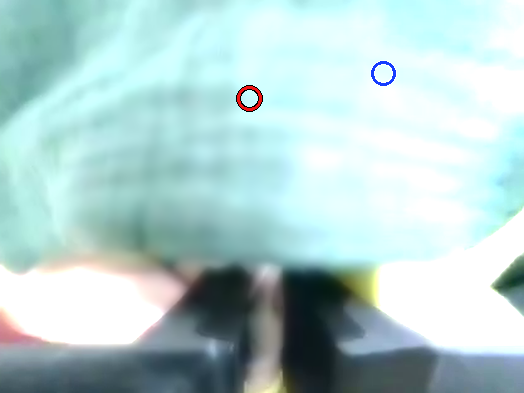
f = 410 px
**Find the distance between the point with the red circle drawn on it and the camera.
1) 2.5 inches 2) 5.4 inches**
1

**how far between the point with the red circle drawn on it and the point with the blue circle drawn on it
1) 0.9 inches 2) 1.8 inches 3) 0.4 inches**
1

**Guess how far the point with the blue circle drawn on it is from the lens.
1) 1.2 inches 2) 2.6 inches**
2

